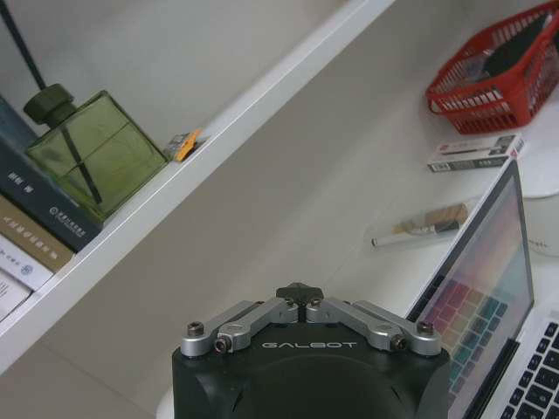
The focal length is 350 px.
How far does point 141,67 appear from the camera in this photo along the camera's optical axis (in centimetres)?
45.2

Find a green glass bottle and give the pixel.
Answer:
[96,147]

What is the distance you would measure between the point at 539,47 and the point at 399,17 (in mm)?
247

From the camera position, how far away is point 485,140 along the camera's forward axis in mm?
595

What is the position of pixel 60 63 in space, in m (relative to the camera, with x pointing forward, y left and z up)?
(0.409, 0.264, 0.179)

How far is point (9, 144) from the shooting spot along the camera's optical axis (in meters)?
0.285

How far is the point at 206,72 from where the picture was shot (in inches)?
19.43

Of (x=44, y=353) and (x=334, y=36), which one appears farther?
(x=44, y=353)

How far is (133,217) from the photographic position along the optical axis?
23.8 centimetres

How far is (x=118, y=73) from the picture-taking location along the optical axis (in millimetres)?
439

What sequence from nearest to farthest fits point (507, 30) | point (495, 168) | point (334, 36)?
1. point (334, 36)
2. point (495, 168)
3. point (507, 30)

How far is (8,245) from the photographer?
0.805ft

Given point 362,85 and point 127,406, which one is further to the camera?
point 362,85

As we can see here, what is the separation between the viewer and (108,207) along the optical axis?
1.093 ft

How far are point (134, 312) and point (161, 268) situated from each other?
6.8 centimetres

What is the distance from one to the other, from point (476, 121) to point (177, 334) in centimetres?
63.6

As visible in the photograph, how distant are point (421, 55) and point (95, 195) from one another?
0.670 meters

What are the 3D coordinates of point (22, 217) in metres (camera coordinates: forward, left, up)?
(0.248, 0.189, -0.004)
